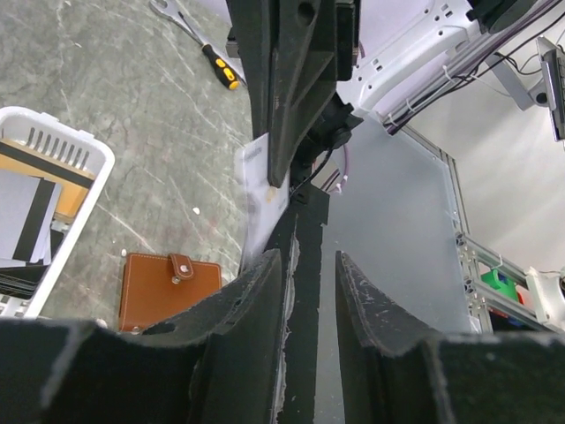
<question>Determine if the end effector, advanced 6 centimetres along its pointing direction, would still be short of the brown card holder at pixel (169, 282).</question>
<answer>yes</answer>
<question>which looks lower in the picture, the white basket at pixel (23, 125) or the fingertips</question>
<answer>the fingertips</answer>
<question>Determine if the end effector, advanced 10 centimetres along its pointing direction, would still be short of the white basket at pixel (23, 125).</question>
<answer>yes</answer>
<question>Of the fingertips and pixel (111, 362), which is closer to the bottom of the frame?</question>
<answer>pixel (111, 362)</answer>
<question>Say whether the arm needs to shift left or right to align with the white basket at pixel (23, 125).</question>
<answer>left</answer>
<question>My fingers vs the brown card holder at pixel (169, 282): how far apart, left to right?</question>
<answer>left 16.1 centimetres</answer>
